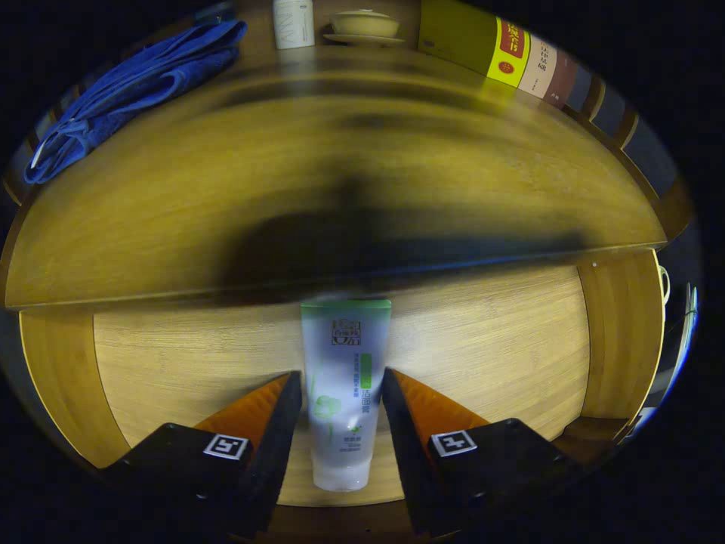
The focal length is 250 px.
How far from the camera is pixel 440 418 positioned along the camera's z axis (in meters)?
0.083

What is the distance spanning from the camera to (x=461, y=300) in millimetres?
153

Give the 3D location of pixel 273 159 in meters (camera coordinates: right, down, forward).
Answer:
(-0.058, -0.087, 0.142)

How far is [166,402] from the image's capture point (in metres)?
0.123

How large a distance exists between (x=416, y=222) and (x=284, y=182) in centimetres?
8.8

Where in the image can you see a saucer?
(364, 39)

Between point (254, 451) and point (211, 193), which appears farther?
point (211, 193)

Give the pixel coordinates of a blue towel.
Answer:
[139,84]

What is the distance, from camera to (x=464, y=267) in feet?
0.505

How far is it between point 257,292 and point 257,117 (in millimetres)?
152

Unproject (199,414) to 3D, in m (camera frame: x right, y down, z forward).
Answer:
(-0.121, 0.124, 0.126)

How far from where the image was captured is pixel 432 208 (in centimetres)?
15.2

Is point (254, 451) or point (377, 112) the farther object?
point (377, 112)

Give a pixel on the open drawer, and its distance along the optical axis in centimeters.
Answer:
(494, 355), 15.5 centimeters

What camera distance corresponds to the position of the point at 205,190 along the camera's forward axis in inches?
5.34

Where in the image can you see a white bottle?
[293, 23]

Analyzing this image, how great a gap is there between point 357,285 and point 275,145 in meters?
0.123

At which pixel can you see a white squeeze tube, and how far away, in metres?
(343, 393), 0.124 metres

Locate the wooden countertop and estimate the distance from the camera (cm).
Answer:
(320, 174), 14.5 cm

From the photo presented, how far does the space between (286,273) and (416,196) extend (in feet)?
0.325

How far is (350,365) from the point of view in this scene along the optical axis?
0.125 meters

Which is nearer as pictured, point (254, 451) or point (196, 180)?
point (254, 451)

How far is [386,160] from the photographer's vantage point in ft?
0.493
